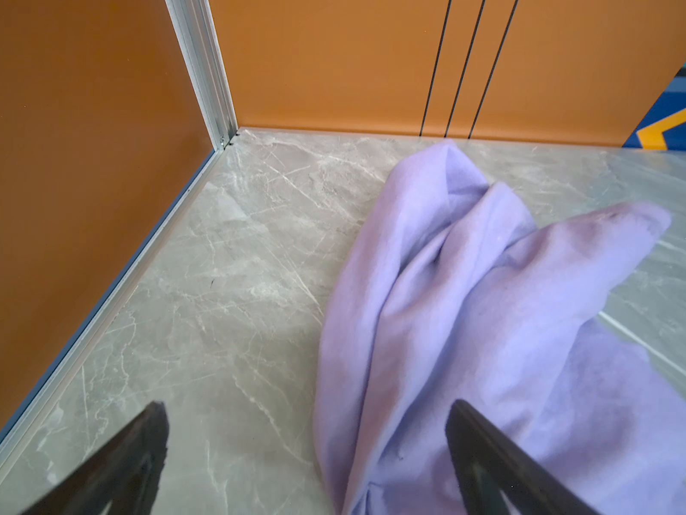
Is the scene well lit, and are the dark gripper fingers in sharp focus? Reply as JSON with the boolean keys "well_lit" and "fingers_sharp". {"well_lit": true, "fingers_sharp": false}
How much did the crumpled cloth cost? The photo doesn't show what the cloth cost, so I can't tell.
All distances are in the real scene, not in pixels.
Straight-line distance, the spot at pixel (565, 53) to the spot at pixel (524, 148)? No need to be exact. about 107 millimetres
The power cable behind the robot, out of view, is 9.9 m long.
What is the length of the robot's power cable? 9.9 m
Which object lies further away from the lens, the spot at pixel (388, 480) or the spot at pixel (325, 238)? the spot at pixel (325, 238)
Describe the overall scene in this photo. A crumpled light purple cloth lies on a grey, marble-patterned surface. Orange panels rise at the left and back, meeting at a corner with a pale metal-like strip. Two dark gripper fingers reach in from the bottom edge.
